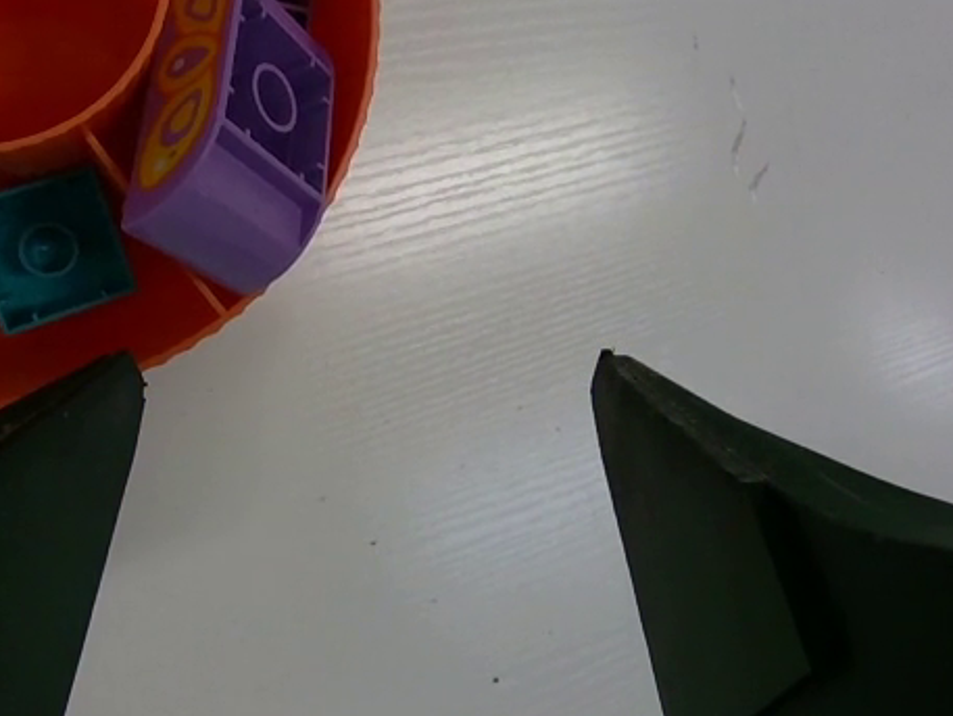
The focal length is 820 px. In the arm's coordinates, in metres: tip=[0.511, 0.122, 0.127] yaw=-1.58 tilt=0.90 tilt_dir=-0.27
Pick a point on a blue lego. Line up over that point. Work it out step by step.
Blue lego: at (42, 239)
Spot straight below the gripper: (267, 329)
Error right in the picture: about -0.058 m
Error up in the picture: about 0.026 m
Picture right, in the arm's axes = (cos(yaw), sin(yaw)) = (cos(-1.58), sin(-1.58)) = (-0.009, -1.000)
Picture up, in the arm's axes = (-sin(yaw), cos(yaw)) = (1.000, -0.009)
Move = error right * picture right + error up * picture up = -0.058 * (-0.009, -1.000) + 0.026 * (1.000, -0.009) = (0.027, 0.058) m
Target = tip + move = (0.511, 0.122) + (0.027, 0.058) = (0.538, 0.180) m
Length of the move = sqrt(0.027^2 + 0.058^2) = 0.064 m
Lined up already (within 0.02 m)? 0.064 >= 0.02, so no
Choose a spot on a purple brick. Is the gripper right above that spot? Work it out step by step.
Purple brick: at (228, 193)
Spot straight below the gripper: (267, 329)
Error right in the picture: about -0.025 m
Error up in the picture: about 0.032 m
Picture right, in the arm's axes = (cos(yaw), sin(yaw)) = (cos(-1.58), sin(-1.58)) = (-0.009, -1.000)
Picture up, in the arm's axes = (-sin(yaw), cos(yaw)) = (1.000, -0.009)
Move = error right * picture right + error up * picture up = -0.025 * (-0.009, -1.000) + 0.032 * (1.000, -0.009) = (0.032, 0.025) m
Target = tip + move = (0.511, 0.122) + (0.032, 0.025) = (0.543, 0.147) m
Length of the move = sqrt(0.032^2 + 0.025^2) = 0.041 m
Lined up (within 0.02 m)? 0.041 >= 0.02, so no
